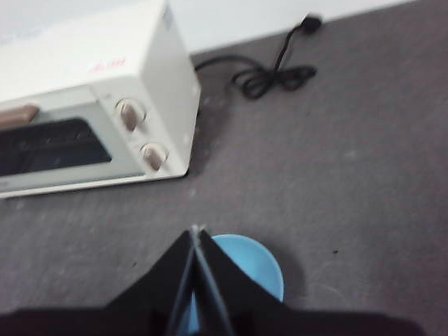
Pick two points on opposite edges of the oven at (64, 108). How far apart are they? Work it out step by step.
Real size ≈ 25.2 cm
Edge pixels: (43, 31), (86, 187)
Size in pixels = √((86 − 43)² + (187 − 31)²) = 162 px
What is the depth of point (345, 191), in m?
0.458
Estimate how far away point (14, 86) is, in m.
0.467
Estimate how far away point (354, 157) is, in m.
0.489
